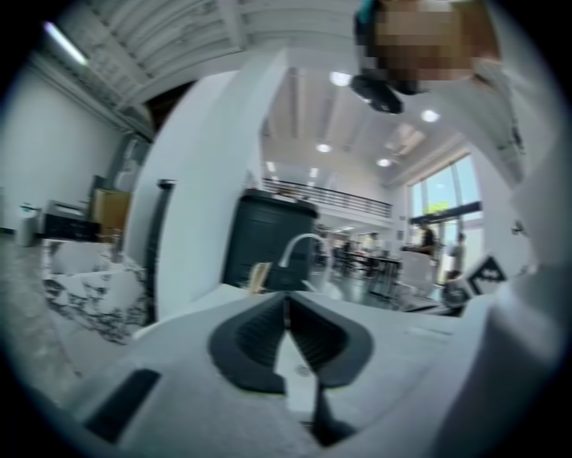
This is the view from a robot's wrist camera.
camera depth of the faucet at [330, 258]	0.52 m
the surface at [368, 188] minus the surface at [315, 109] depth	1.54 m
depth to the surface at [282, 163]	5.69 m
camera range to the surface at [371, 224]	5.55 m
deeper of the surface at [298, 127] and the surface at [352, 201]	the surface at [352, 201]
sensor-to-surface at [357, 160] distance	5.51 m
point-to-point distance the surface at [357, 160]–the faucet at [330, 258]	6.72 m
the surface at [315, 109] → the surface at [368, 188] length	4.07 m
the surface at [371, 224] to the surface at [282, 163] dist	4.85 m
